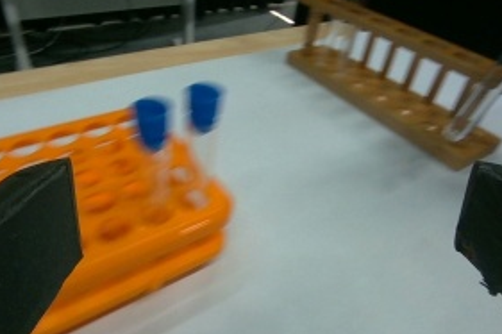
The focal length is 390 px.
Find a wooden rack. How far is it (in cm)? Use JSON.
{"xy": [408, 109], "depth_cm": 38.8}
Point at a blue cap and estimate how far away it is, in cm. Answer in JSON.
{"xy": [150, 108], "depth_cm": 15.8}
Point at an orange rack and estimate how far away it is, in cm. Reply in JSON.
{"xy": [142, 252], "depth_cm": 19.0}
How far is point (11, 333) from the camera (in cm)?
6.2
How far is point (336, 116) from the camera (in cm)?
39.3
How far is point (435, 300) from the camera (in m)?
0.233
